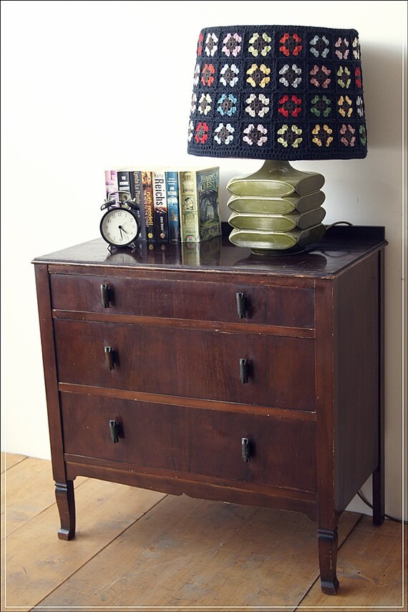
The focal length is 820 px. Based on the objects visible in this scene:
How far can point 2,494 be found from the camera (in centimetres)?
245

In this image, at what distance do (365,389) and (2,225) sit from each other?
1320 mm

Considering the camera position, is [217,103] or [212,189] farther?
[212,189]

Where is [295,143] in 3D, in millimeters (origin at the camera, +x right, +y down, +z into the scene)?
(195, -344, 1730)

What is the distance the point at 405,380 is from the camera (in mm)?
2115

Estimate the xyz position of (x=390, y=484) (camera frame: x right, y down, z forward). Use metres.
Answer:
(0.50, 0.48, 2.18)

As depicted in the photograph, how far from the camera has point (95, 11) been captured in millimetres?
2322

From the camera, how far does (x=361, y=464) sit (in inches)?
77.9

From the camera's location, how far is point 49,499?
7.89 ft

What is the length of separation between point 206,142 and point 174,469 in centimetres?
78

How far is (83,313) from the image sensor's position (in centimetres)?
198

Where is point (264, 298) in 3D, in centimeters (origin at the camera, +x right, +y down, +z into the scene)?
(13, -2, 176)

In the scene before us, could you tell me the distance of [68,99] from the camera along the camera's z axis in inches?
95.4

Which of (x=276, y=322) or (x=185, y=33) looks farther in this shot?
(x=185, y=33)

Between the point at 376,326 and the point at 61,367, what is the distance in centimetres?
79

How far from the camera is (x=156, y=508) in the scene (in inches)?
90.4

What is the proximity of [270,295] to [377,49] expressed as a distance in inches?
27.5

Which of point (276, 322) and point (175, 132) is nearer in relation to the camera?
point (276, 322)

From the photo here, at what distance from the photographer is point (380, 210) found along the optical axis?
80.8 inches

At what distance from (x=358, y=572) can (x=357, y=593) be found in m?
0.08

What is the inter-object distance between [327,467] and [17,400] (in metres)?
1.30
